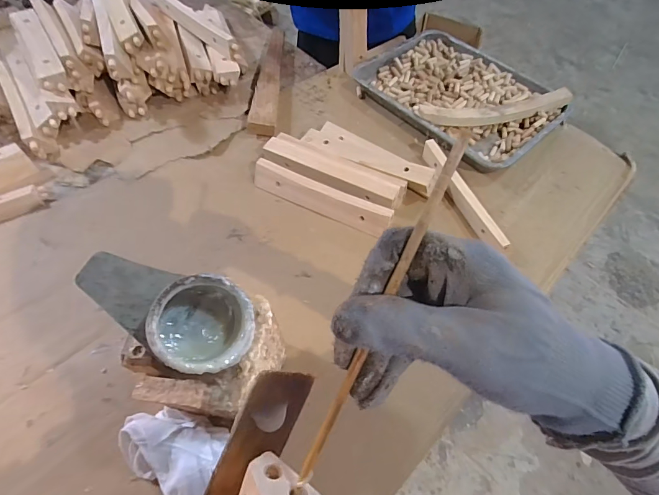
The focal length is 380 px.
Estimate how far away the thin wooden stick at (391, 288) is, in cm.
17.1
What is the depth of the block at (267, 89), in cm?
80.3
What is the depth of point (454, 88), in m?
0.769
